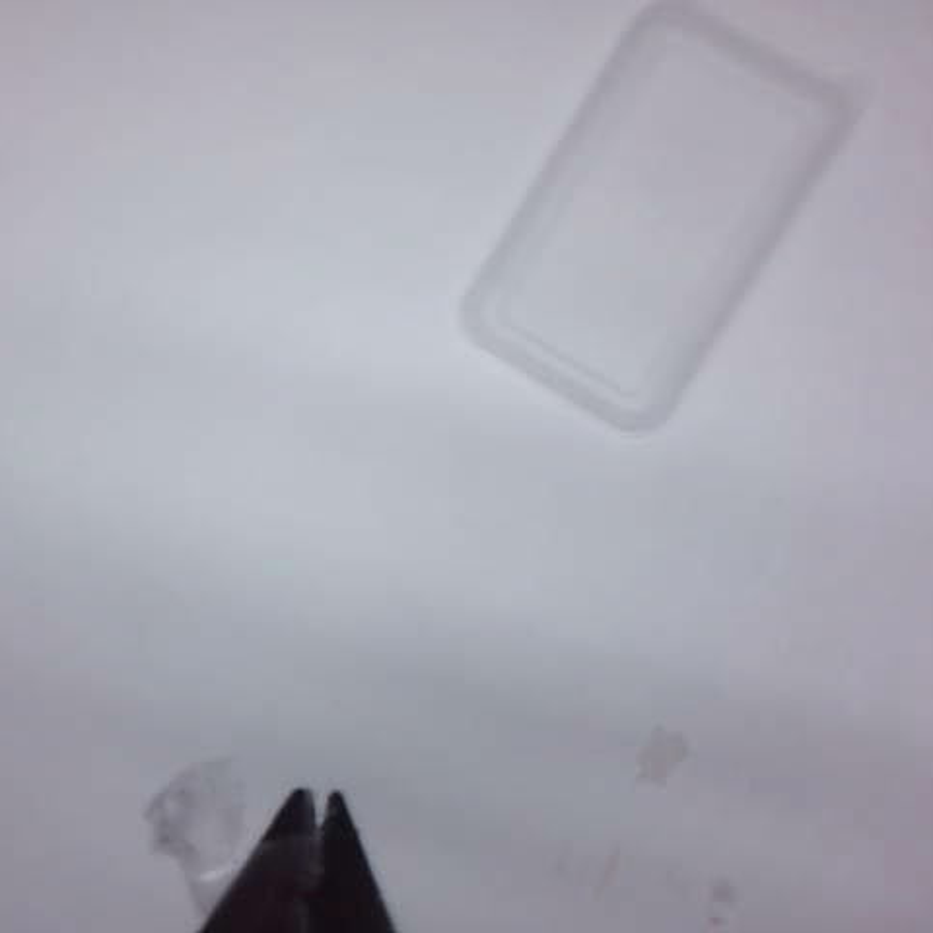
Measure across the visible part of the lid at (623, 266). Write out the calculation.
Physical span: about 12.2 cm
Opposite edges: (550, 388), (759, 44)
Span in the image = sqrt((759 - 550)^2 + (388 - 44)^2) = 403 px
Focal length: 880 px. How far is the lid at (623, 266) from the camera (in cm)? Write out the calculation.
Depth = focal length * physical span / span in the image = 880 * 12.2 / 403 = 26.6 cm
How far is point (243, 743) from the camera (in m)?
0.278
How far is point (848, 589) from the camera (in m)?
0.262
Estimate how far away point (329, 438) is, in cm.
27.9
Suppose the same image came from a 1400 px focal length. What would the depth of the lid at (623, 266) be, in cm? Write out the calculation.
Depth = focal length * physical span / span in the image = 1400 * 12.2 / 403 = 42.4 cm
